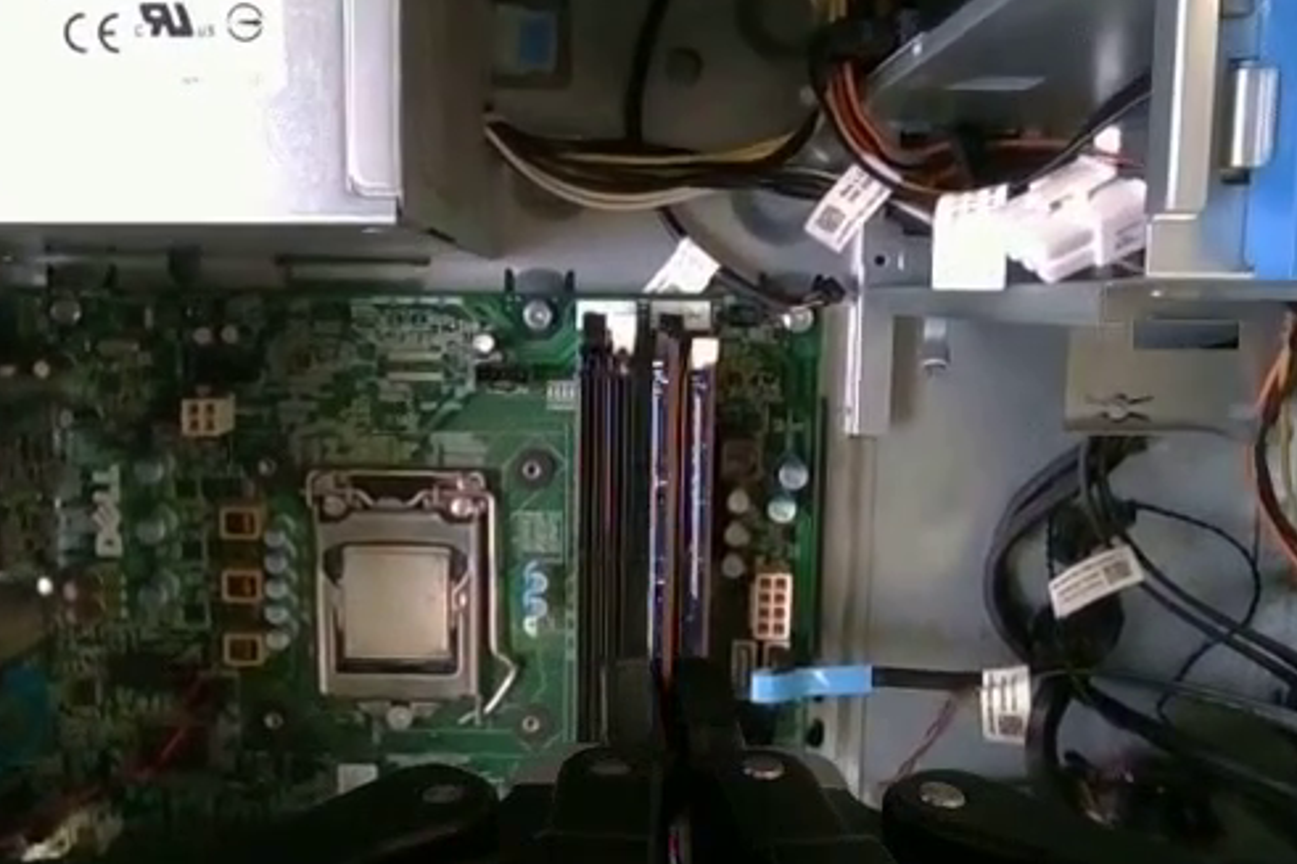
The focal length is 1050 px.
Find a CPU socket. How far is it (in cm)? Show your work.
Pixel: (405, 540)
Edges: (402, 471), (402, 701)
Size in the image = 701 - 471 = 230 px
Actual size ≈ 6.6 cm
Distance from the camera = focal length * actual size / size in the image = 1050 * 6.6 / 230 = 30.1 cm
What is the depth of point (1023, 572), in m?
0.314
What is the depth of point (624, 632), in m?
0.294
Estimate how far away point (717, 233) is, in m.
0.299
